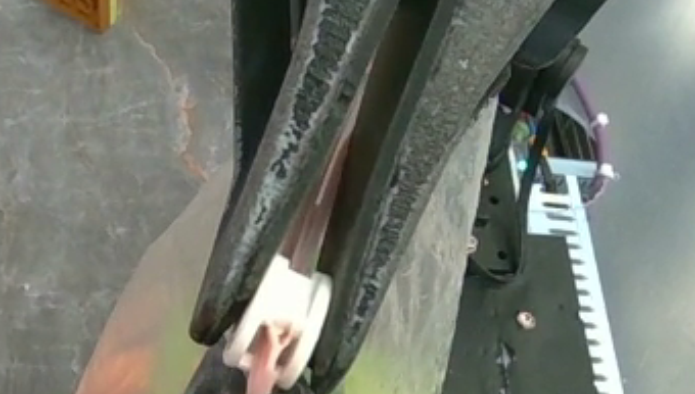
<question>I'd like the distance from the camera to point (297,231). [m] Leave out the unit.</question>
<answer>0.113</answer>
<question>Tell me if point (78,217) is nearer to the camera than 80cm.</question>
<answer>yes</answer>
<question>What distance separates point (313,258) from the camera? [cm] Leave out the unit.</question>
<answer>11.4</answer>
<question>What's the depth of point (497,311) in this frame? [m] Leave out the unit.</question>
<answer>0.510</answer>
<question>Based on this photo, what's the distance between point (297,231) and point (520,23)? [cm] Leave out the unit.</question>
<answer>3.7</answer>
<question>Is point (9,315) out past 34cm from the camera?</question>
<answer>yes</answer>
